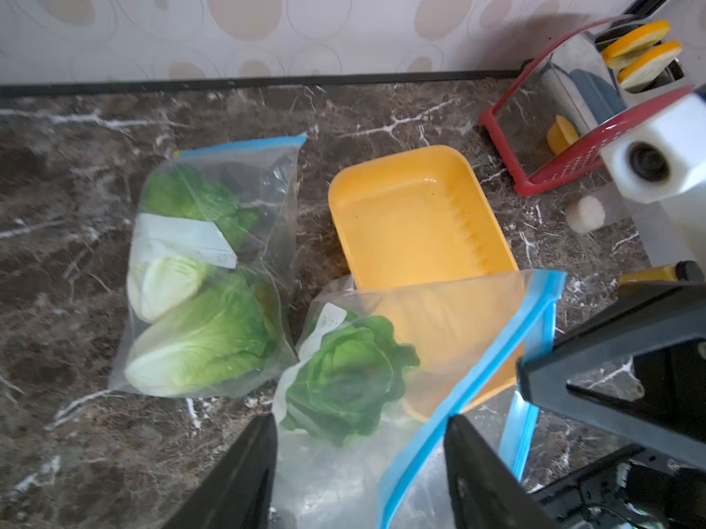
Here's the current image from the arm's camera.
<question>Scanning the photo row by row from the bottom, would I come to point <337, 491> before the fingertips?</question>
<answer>Yes.</answer>
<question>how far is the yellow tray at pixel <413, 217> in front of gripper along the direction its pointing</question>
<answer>43.1 cm.</answer>
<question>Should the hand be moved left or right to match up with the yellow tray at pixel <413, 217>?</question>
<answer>From what I can see, right.</answer>
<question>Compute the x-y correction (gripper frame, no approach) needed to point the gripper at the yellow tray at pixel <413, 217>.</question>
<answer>Move 9.6 cm to the right and 7.8 cm down.</answer>
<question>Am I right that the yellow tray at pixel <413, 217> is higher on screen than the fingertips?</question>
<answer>Yes.</answer>
